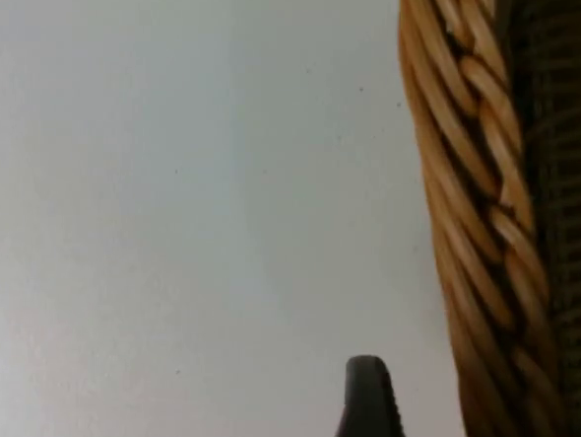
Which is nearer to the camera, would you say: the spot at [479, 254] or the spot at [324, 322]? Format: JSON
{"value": "spot at [479, 254]"}

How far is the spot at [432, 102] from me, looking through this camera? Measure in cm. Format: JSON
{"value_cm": 13.4}

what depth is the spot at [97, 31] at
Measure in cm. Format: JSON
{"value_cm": 16.2}

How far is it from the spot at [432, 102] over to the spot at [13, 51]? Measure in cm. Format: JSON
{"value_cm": 10.9}

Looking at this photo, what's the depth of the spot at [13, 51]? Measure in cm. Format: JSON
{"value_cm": 16.2}

